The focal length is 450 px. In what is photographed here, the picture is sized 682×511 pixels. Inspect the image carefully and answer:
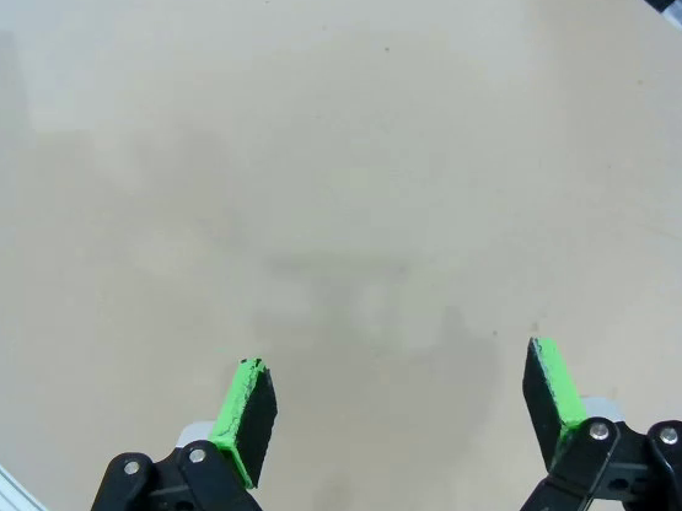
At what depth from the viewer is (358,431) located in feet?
0.804

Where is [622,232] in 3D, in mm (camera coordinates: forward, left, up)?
(263, -192, 16)

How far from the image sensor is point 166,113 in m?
0.256

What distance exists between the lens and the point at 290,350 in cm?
24.7

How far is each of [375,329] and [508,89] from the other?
0.179m

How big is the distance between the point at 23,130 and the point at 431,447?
345mm

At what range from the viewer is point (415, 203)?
0.258 meters

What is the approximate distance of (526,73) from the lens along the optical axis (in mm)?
271

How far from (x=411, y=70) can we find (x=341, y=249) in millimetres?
124

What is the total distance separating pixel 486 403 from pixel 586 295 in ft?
0.315

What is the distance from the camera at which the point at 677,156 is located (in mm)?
272

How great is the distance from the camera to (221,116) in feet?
0.845

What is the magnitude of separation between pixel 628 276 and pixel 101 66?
15.30 inches

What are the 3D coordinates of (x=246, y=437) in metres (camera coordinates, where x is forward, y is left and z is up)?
(0.103, 0.024, -0.045)

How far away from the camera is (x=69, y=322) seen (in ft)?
0.796

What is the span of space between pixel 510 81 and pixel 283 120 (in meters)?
0.153

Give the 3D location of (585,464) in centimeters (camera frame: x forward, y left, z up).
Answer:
(7.2, -4.8, -4.2)

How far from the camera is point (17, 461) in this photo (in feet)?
0.767
